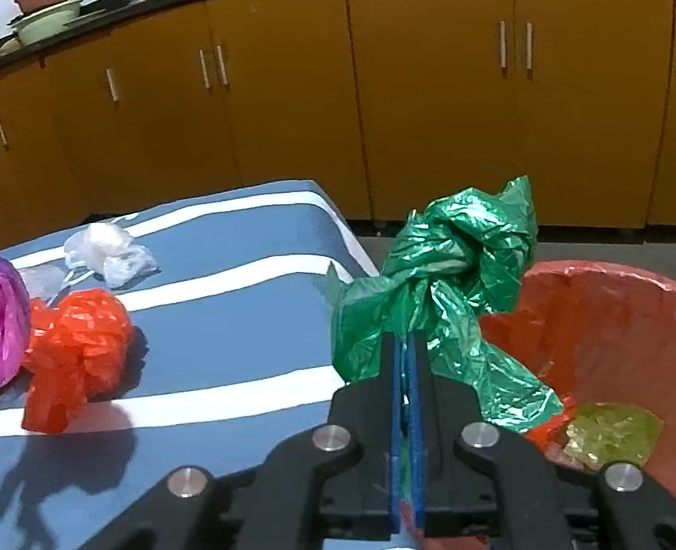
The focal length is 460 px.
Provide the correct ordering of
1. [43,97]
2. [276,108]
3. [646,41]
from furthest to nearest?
[43,97], [276,108], [646,41]

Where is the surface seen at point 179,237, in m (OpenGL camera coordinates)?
(-0.172, 0.037, -0.478)

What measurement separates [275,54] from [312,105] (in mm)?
164

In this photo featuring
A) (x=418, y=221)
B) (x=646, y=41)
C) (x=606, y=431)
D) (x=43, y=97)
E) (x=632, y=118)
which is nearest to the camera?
(x=418, y=221)

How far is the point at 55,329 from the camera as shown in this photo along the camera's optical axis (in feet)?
0.921

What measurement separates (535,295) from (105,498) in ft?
1.160

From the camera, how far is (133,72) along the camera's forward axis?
1.200 meters

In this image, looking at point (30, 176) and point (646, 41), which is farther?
point (30, 176)

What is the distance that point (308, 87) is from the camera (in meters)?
1.089

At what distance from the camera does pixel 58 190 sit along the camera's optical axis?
4.803 feet

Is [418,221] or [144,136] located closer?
[418,221]

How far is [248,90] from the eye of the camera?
1.138 meters

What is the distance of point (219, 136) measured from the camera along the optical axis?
125.1 centimetres

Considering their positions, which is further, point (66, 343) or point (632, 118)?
point (632, 118)

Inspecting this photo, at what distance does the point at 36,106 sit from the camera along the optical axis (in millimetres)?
1301

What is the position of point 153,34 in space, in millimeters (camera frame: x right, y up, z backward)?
(-547, 656, -1109)

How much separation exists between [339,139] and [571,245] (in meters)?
0.688

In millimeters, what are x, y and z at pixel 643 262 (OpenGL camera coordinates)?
(799, 18, -1029)

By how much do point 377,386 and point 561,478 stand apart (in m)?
0.044

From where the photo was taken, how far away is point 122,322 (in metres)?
0.323

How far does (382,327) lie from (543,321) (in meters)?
0.284

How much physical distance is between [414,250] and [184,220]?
420mm

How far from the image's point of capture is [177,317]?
0.375m
